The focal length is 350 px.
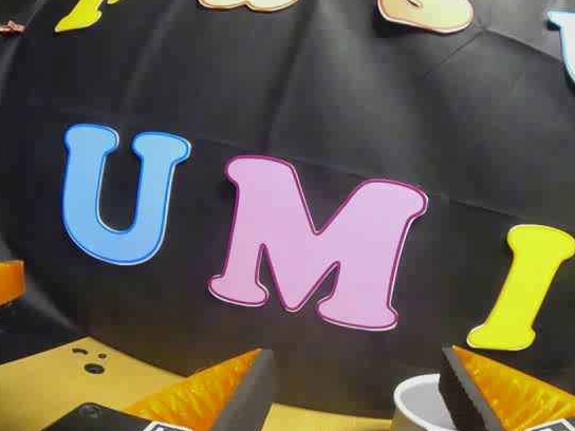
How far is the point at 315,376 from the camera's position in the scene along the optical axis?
65.3 cm

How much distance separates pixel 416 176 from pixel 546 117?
0.300m

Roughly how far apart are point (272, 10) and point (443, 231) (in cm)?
59.0

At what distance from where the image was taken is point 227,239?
63.3 cm

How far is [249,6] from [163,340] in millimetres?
852

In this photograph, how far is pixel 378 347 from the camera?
23.73 inches

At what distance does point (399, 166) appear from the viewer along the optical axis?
21.50 inches

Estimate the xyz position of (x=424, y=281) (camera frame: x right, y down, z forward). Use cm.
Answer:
(24.3, 13.8, 56.3)

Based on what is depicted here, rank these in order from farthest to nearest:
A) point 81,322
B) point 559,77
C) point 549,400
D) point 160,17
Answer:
point 81,322
point 160,17
point 559,77
point 549,400

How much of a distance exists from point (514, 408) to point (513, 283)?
1.857 feet

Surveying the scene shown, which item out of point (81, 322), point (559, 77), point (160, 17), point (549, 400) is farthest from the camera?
point (81, 322)

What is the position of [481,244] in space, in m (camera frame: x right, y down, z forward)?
(0.344, 0.062, 0.531)

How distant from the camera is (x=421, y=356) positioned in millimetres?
586

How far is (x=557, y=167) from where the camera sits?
47.7 centimetres

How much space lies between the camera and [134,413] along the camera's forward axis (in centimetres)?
8.8

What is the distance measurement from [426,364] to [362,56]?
69.8cm

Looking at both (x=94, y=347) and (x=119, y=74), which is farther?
(x=94, y=347)

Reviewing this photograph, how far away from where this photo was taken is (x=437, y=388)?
505 millimetres

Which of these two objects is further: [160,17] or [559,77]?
[160,17]

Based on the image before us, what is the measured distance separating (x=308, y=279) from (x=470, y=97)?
479 mm

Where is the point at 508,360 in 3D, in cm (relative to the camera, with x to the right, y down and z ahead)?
(44.9, 36.3, 54.2)

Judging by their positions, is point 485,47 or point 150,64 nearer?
point 485,47

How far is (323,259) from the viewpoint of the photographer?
59.4 cm
